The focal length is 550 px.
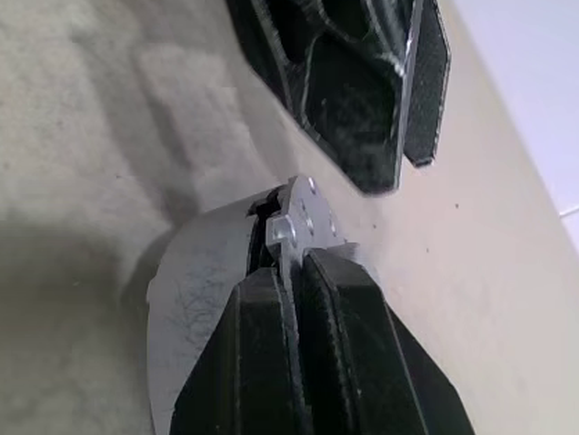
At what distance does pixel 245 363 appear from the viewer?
0.210ft

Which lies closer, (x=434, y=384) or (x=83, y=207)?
(x=434, y=384)

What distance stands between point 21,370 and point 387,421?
0.080m

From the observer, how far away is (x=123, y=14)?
180mm

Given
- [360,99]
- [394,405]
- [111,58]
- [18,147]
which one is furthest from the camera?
[111,58]

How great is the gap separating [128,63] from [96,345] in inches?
3.73

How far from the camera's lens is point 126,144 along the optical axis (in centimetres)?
15.6

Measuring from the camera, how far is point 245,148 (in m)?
0.203

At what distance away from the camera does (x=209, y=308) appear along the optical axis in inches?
4.00

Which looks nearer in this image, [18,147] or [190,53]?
[18,147]

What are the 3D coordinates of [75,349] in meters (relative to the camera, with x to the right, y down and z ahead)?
(-0.047, 0.029, 0.115)

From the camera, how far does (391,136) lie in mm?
101

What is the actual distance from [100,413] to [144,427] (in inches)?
0.46

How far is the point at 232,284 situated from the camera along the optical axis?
99 millimetres

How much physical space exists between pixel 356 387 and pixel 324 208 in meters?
0.053

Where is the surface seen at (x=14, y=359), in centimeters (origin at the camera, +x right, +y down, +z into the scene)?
(-5.6, 2.9, 10.5)

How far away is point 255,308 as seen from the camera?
7.3cm

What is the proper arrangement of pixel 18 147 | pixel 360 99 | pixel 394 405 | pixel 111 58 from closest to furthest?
pixel 394 405
pixel 360 99
pixel 18 147
pixel 111 58

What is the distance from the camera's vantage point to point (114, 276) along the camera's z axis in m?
0.130

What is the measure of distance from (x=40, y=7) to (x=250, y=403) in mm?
139

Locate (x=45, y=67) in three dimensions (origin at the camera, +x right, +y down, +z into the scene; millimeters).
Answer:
(-66, -41, 143)

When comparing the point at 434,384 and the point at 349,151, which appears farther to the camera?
the point at 349,151
